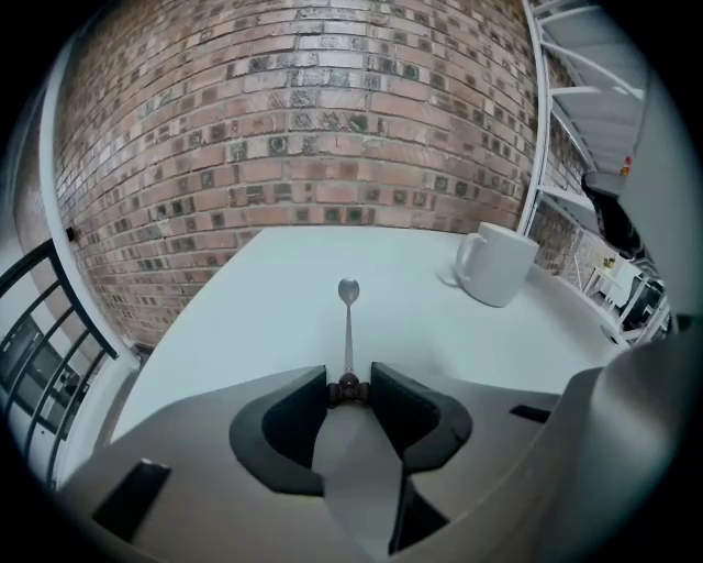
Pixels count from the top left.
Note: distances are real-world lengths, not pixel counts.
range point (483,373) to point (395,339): 3.3 in
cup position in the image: (498,261)
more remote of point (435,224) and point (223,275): Point (435,224)
